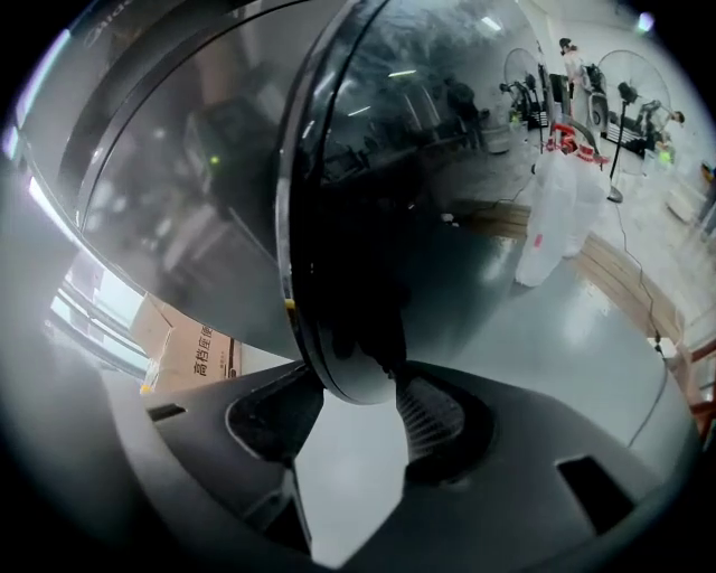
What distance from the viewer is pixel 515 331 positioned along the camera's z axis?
461mm

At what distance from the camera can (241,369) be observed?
88.1cm

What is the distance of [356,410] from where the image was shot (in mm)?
544

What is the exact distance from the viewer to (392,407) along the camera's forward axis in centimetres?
50.7

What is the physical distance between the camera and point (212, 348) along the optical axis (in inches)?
30.79

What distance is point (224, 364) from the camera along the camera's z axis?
0.80m

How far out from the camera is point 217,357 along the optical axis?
30.83 inches

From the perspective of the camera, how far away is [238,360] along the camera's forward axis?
2.997 feet
